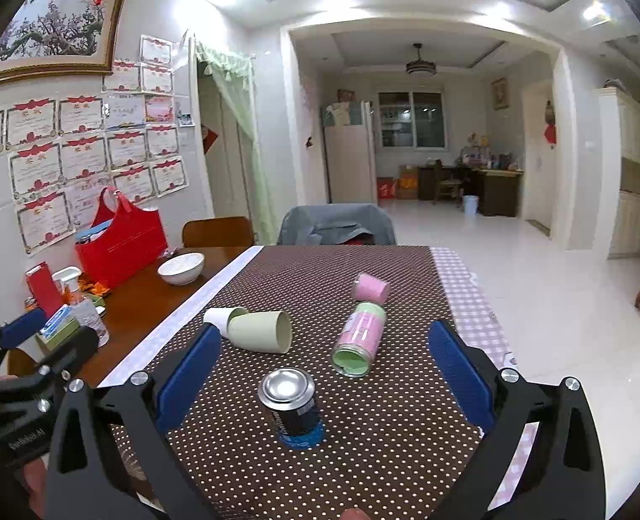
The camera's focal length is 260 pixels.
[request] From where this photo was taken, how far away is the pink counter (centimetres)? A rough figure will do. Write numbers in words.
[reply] No pink counter in this image.
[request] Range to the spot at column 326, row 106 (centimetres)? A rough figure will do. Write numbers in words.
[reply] Three hundred sixty-five centimetres.
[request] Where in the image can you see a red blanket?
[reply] Can't see any red blanket.
